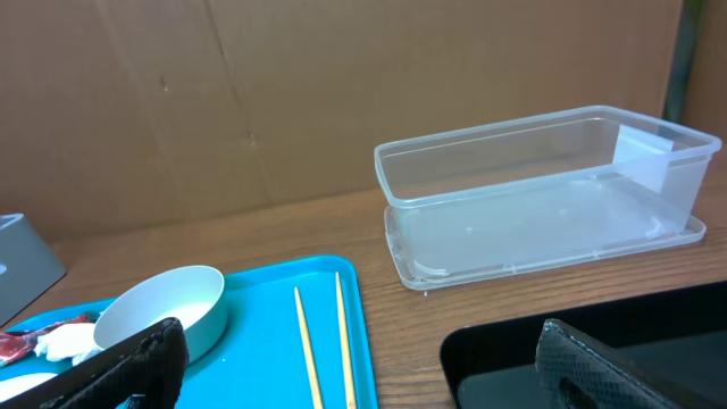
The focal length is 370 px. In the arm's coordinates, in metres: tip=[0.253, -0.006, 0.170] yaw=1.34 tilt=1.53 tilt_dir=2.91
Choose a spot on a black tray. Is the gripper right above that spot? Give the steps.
Black tray: pixel (665, 327)
Where the gripper would land: below the picture
Gap right in the picture: about 0.203 m
Gap up in the picture: about 0.136 m
Picture right, in the arm's axes = (cos(yaw), sin(yaw)) = (cos(1.34), sin(1.34)) = (0.229, 0.973)
Picture up, in the arm's axes = (-sin(yaw), cos(yaw)) = (-0.973, 0.229)
Move = gap right * picture right + gap up * picture up = 0.203 * (0.229, 0.973) + 0.136 * (-0.973, 0.229) = (-0.086, 0.229) m
Target = tip + move = (0.253, -0.006) + (-0.086, 0.229) = (0.167, 0.223) m
Distance to move = sqrt((-0.086)^2 + 0.229^2) = 0.245 m
Lined up (within 0.02 m)? 0.245 >= 0.02, so no
